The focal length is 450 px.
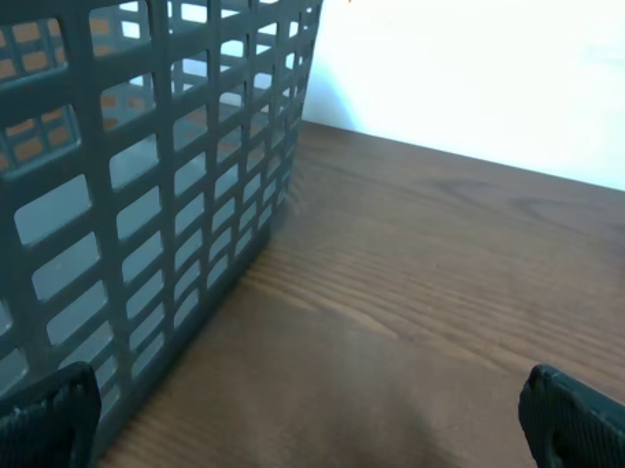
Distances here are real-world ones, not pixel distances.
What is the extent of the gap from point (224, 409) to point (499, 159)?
479mm

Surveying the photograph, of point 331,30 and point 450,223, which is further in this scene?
point 331,30

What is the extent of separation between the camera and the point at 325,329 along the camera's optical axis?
32.6 centimetres

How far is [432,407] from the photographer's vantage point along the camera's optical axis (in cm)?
28.0

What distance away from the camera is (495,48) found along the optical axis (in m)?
0.52

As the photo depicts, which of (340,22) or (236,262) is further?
(340,22)

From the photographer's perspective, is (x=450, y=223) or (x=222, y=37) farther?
(x=450, y=223)

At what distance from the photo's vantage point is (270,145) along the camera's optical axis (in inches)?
11.55

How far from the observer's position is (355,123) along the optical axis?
62.7 centimetres

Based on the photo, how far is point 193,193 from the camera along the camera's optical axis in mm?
214

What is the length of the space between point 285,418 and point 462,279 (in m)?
0.20

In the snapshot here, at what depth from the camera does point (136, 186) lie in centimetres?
16.6

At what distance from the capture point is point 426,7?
1.708ft

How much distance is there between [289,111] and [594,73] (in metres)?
0.39

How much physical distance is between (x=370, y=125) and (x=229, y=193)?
0.41m

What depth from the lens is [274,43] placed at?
0.24 m

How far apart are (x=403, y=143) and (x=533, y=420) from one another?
55.4cm

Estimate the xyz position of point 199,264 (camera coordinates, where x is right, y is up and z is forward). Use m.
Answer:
(-0.065, -0.018, 0.257)

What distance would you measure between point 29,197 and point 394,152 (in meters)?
0.51

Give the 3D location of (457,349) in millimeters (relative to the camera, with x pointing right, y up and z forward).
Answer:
(104, -83, 320)

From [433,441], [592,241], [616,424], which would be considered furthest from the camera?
[592,241]

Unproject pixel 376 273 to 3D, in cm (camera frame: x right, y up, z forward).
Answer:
(5.4, -3.3, 38.3)

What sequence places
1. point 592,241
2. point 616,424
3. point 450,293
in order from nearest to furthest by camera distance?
point 616,424, point 450,293, point 592,241
